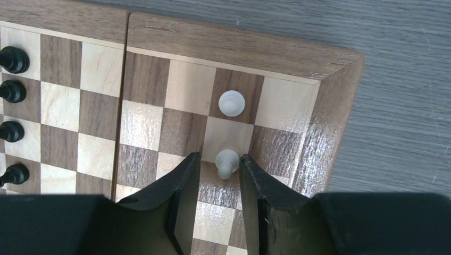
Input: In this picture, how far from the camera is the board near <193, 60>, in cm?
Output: 14.1 cm
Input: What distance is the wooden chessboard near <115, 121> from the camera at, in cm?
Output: 15.6 cm
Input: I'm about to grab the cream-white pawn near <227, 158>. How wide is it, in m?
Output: 0.017 m
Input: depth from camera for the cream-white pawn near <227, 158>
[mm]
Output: 149 mm
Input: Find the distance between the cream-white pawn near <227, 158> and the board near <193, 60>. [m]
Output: 0.065 m
